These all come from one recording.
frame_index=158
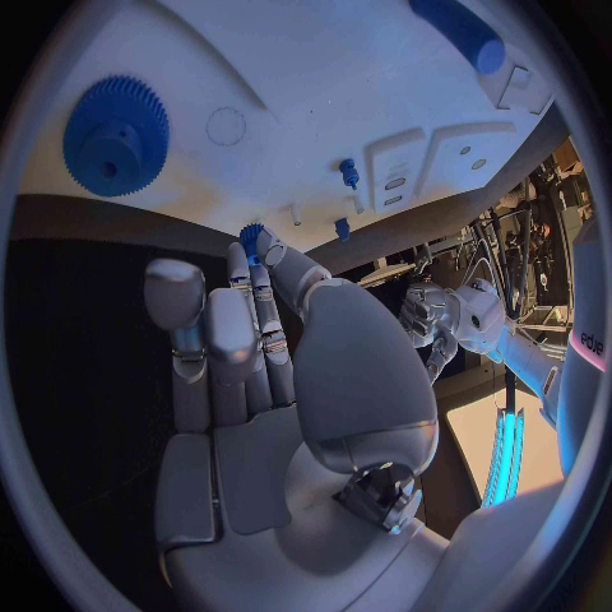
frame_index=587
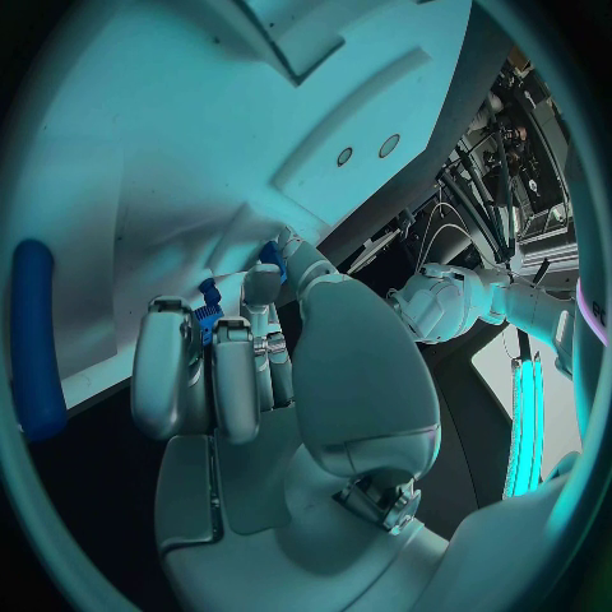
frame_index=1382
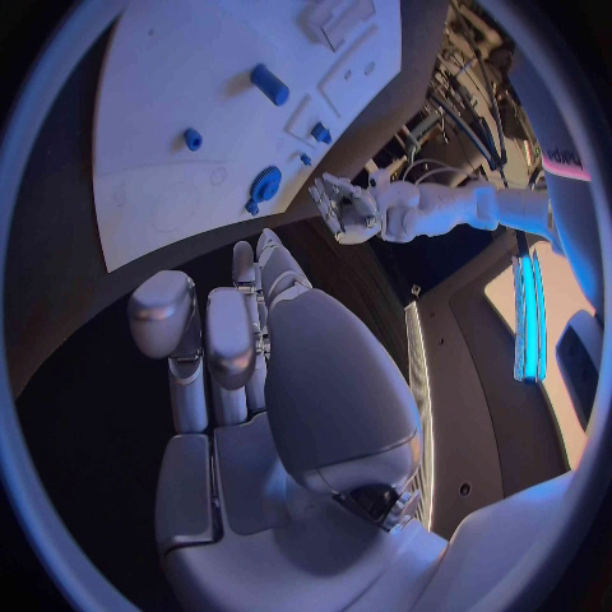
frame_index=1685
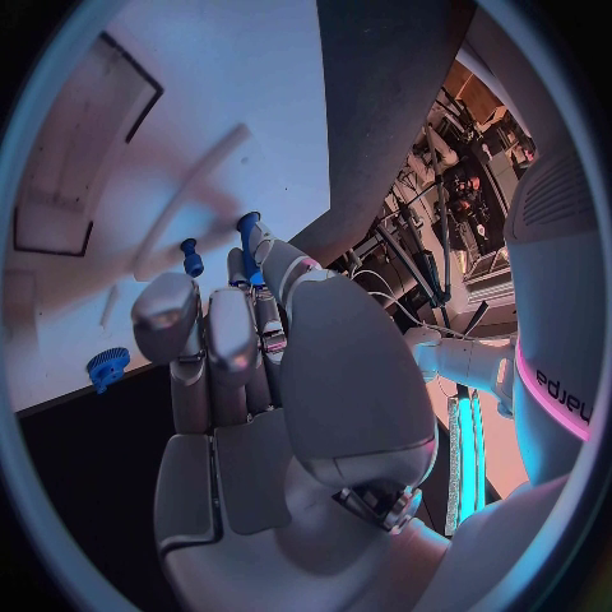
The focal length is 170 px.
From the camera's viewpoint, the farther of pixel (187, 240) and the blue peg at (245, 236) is the blue peg at (245, 236).
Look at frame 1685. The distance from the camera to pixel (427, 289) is 20.6 inches.
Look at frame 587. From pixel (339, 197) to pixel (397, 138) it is 2.5 inches.
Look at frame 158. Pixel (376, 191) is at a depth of 6.2 inches.
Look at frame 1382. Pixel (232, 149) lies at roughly 6.2 inches from the camera.
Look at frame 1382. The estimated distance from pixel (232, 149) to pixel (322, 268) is 46.1 inches.
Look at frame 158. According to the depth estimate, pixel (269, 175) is 4.2 inches from the camera.
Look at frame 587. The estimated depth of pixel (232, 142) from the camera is 1.9 inches.
